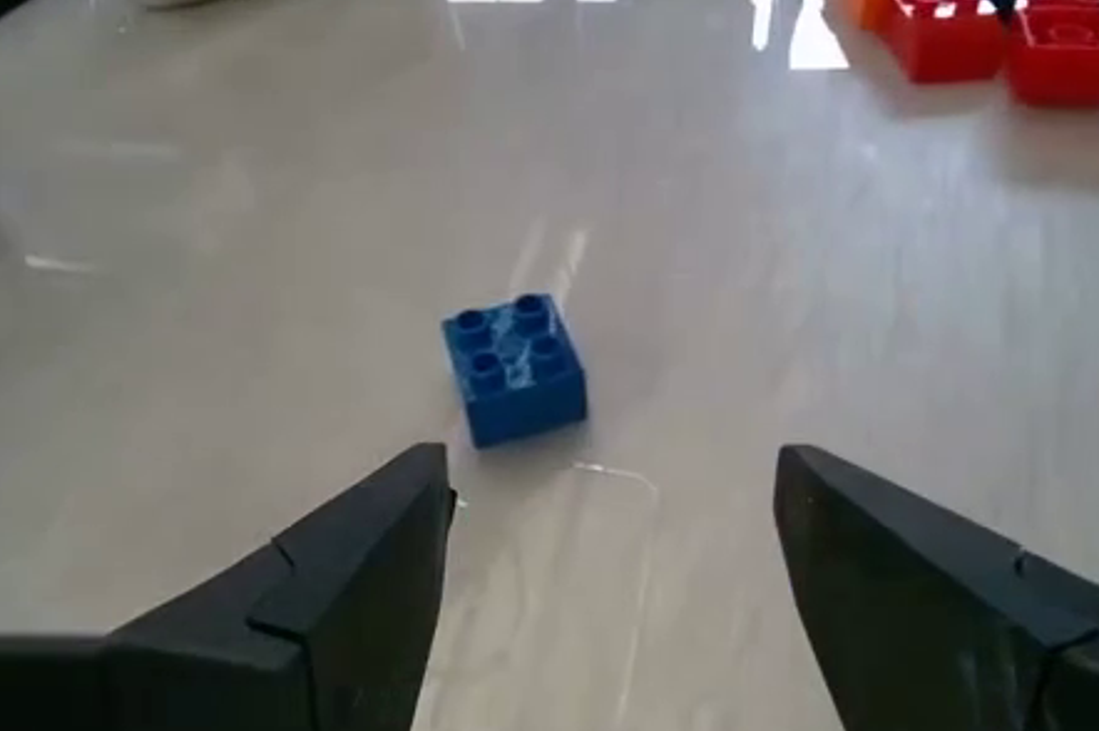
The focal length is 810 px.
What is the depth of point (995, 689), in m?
0.061
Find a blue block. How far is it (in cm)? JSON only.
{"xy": [515, 371], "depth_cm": 20.5}
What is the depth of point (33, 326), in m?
0.268
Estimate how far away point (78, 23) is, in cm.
44.5
